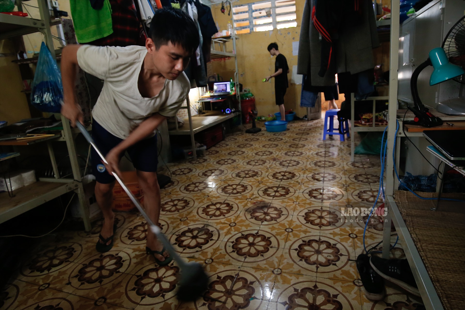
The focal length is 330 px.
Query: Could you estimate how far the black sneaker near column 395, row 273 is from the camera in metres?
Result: Approx. 1.47 metres.
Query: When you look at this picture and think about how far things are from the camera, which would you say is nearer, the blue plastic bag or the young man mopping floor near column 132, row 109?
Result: The young man mopping floor.
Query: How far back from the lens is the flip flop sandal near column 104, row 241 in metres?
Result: Approx. 1.98 metres.
